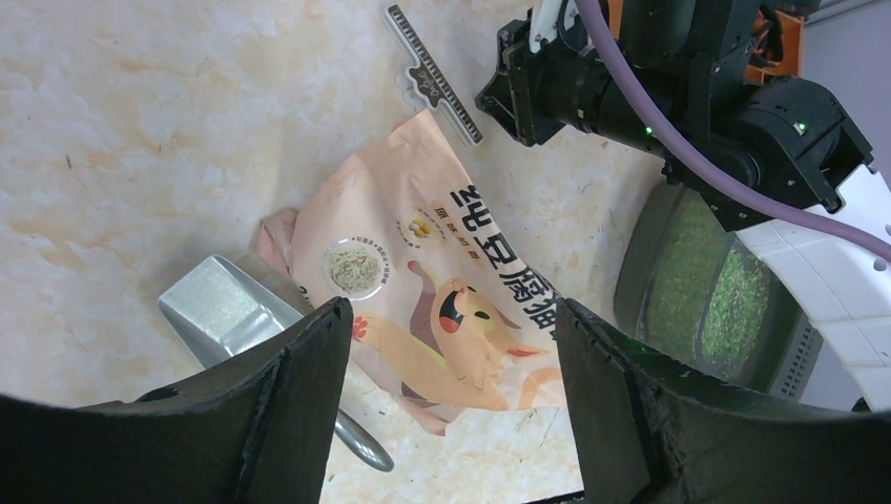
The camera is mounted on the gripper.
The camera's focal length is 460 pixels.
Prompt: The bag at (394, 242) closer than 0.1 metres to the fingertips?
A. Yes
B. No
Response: B. No

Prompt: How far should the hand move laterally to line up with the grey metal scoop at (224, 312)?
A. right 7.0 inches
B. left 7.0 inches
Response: B. left 7.0 inches

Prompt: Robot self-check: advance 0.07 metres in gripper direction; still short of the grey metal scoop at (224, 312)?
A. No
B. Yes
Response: B. Yes

